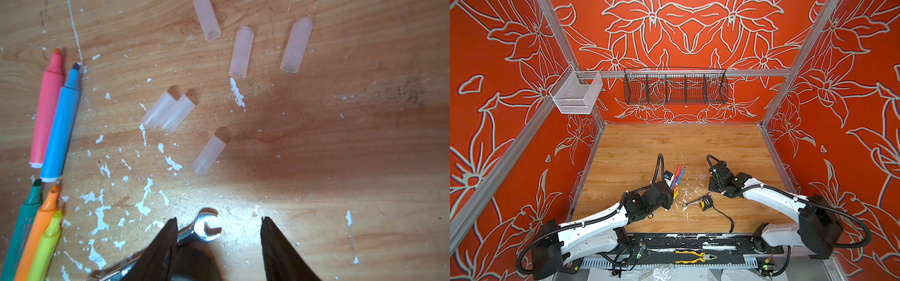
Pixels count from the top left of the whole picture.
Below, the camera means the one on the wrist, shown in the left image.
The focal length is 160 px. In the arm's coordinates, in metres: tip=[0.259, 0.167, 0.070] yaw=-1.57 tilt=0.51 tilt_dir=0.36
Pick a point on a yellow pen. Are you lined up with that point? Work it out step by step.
Yellow pen: pixel (45, 245)
Spot straight below the gripper: (229, 193)
Gap right in the picture ≈ -0.198 m
Gap up in the picture ≈ -0.060 m
Picture right, in the arm's axes = (cos(yaw), sin(yaw)) = (cos(-1.57), sin(-1.57)) = (0.001, -1.000)
Picture up, in the arm's axes = (-sin(yaw), cos(yaw)) = (1.000, 0.001)
Move = gap right * picture right + gap up * picture up = -0.198 * (0.001, -1.000) + (-0.060) * (1.000, 0.001) = (-0.060, 0.198) m
Goal = tip + move = (0.259, 0.167) + (-0.060, 0.198) = (0.199, 0.365) m
Length of the move = sqrt((-0.060)^2 + 0.198^2) = 0.207 m
Lined up (within 0.02 m)? 0.207 >= 0.02, so no
